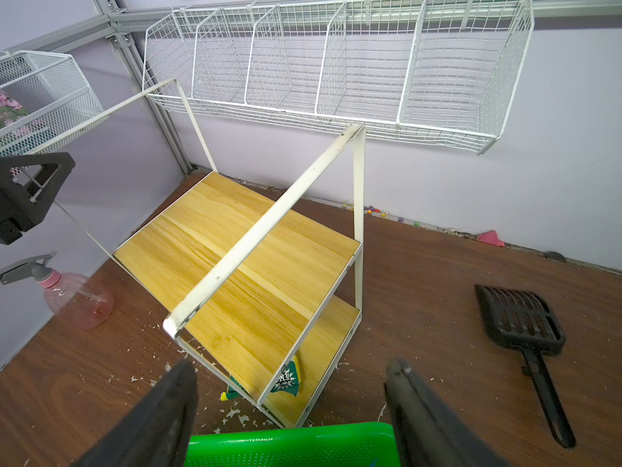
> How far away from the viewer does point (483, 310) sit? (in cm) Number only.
48.9
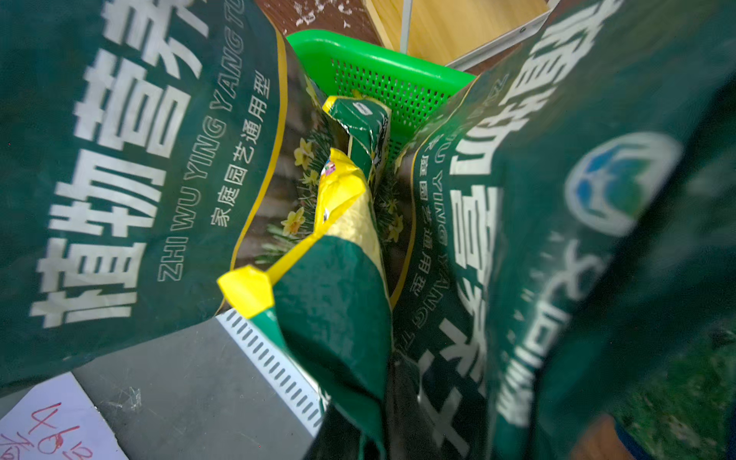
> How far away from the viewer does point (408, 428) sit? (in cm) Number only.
6.4
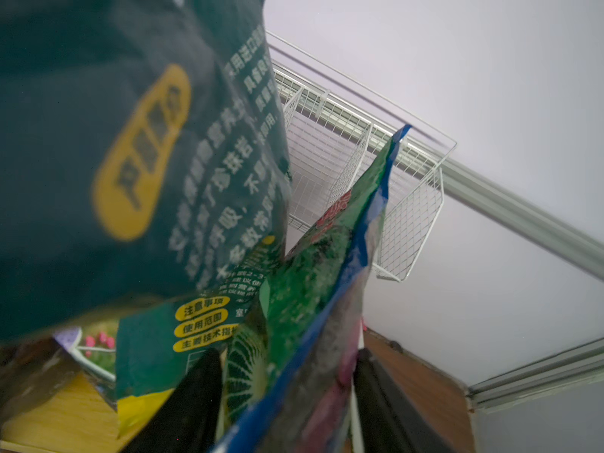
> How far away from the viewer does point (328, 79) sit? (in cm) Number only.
35.8
